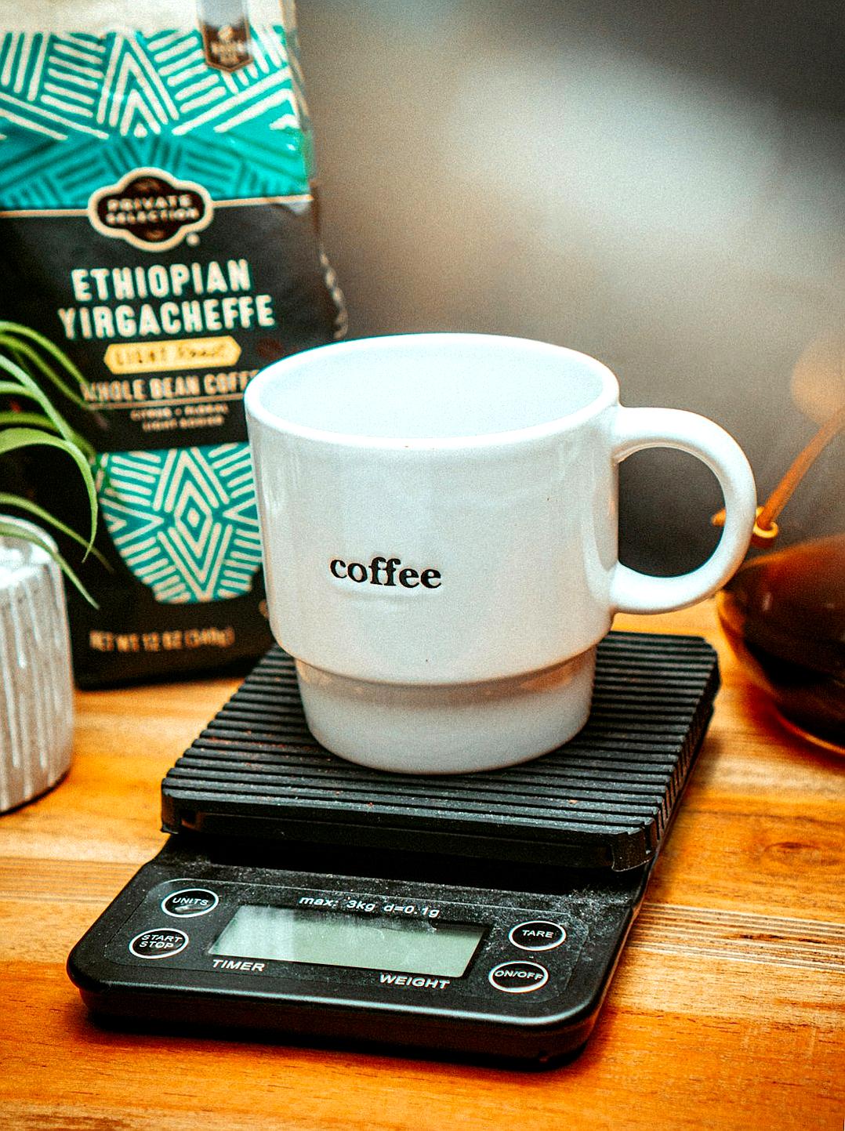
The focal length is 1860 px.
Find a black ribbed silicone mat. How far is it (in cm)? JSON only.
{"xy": [461, 809], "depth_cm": 44.4}
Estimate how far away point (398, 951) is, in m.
0.419
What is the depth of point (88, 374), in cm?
54.4
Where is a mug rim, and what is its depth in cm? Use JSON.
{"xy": [426, 444], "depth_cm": 41.5}
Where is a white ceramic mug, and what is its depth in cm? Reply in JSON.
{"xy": [458, 538], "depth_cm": 42.3}
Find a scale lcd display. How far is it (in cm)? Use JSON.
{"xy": [349, 940], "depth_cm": 42.3}
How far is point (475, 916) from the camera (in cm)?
42.9
